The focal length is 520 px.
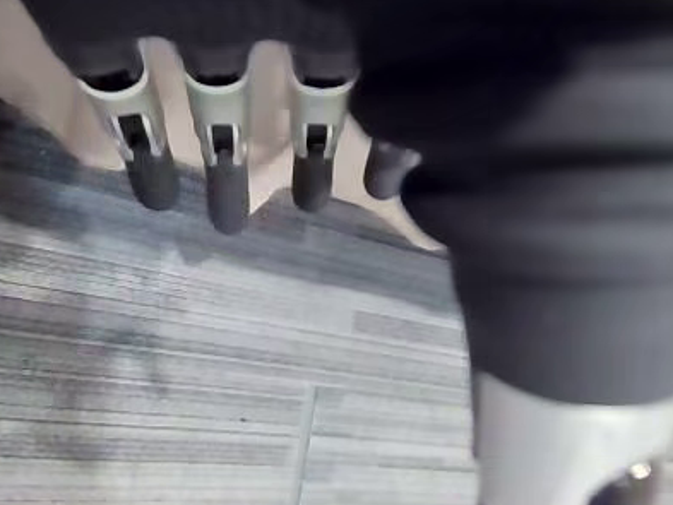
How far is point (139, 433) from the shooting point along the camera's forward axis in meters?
0.546

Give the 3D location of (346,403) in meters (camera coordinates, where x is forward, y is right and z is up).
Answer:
(0.679, 0.014, -0.200)

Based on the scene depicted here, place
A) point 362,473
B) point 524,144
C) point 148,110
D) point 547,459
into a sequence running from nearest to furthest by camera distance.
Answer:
point 524,144, point 547,459, point 148,110, point 362,473

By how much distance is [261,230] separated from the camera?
2.054 ft

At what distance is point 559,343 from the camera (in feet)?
0.265

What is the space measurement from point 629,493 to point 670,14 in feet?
0.241

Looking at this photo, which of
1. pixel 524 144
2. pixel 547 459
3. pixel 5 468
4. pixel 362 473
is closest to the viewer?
pixel 524 144

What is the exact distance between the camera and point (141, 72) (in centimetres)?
11.8

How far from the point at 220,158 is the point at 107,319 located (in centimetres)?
44.2

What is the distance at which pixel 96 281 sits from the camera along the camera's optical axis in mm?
530

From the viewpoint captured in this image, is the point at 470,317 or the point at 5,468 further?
the point at 5,468

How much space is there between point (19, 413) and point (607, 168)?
1.902ft

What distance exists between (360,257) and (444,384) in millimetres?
233

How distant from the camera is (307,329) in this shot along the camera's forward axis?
65.3cm

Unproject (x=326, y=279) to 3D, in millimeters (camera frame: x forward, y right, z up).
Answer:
(668, -14, -36)

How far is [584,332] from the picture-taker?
0.078 meters

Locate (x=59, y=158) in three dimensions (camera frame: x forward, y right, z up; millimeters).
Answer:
(516, -286, 97)

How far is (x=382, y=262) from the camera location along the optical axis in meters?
0.713

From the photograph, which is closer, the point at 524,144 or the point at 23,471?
the point at 524,144

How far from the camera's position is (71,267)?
0.520 meters

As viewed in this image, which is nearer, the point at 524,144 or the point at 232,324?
the point at 524,144

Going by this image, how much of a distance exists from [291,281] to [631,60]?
598 mm

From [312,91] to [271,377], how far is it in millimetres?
524
